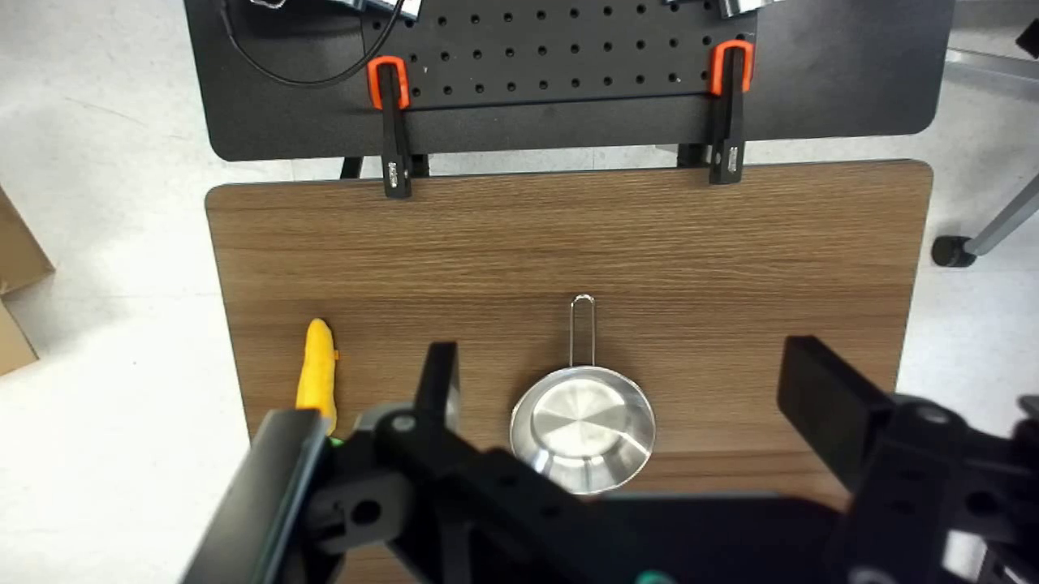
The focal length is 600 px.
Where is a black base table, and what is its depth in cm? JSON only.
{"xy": [560, 122], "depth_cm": 47.7}
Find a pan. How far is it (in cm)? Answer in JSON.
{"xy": [581, 429], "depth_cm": 58.4}
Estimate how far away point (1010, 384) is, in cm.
128.5
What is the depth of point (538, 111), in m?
0.474
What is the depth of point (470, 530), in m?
0.091
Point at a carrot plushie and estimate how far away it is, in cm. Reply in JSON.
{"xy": [316, 373], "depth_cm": 52.3}
